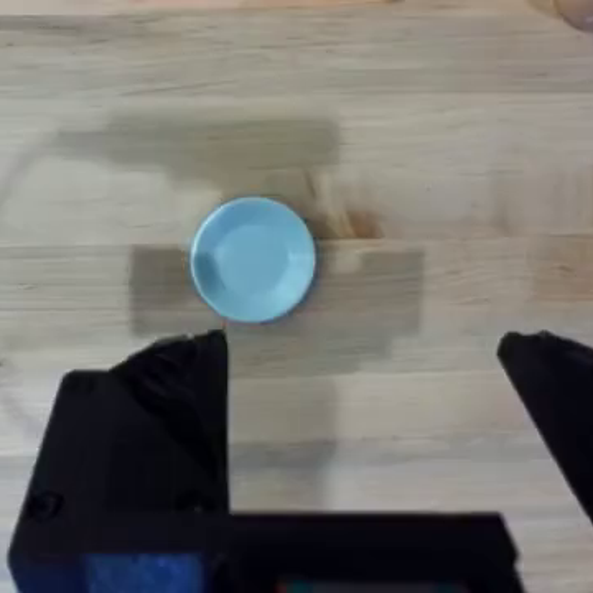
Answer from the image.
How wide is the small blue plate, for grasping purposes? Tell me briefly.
Approximately 0.082 m.
